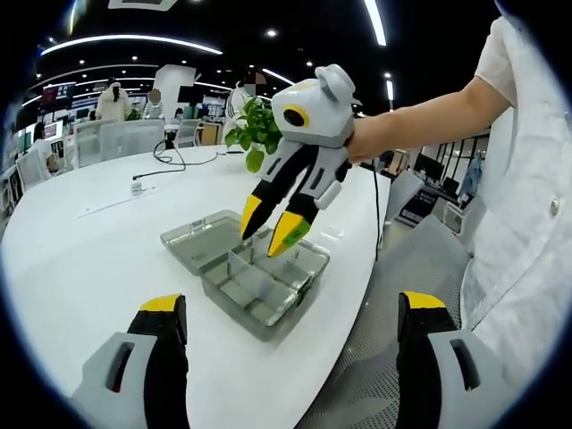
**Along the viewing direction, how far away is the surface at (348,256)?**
It's about 379 millimetres away.

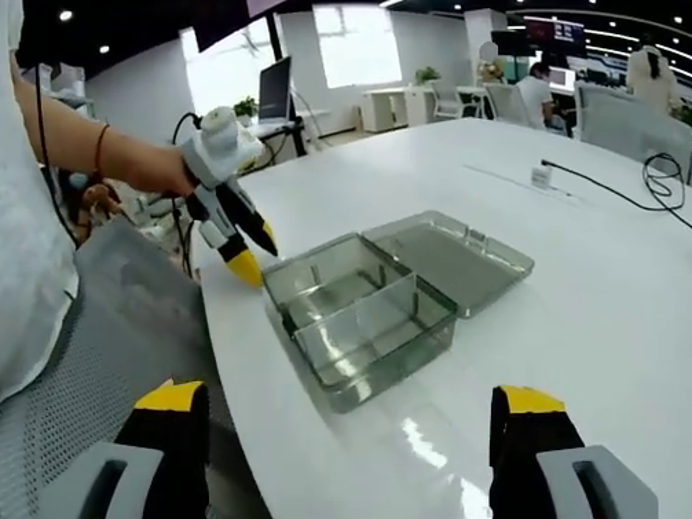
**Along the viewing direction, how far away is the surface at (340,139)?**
It's about 4631 millimetres away.

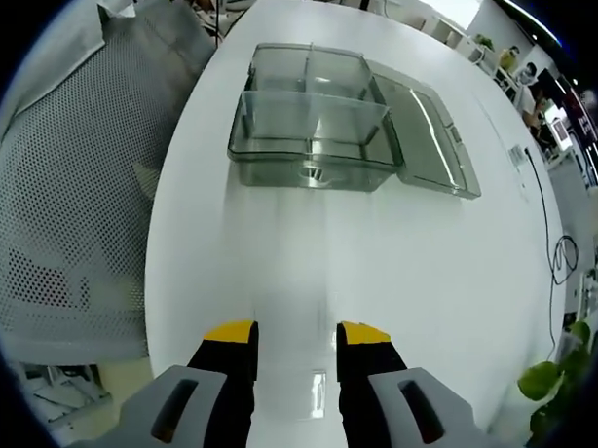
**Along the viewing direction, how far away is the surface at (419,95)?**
It's about 192 millimetres away.

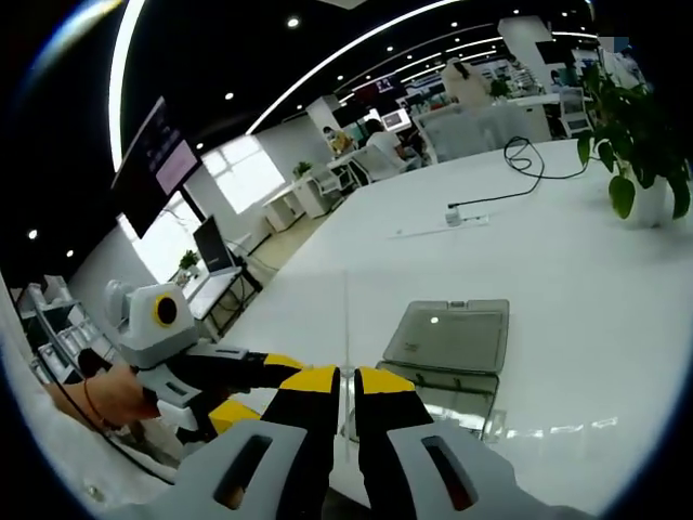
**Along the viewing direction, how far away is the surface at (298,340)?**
It's about 490 millimetres away.

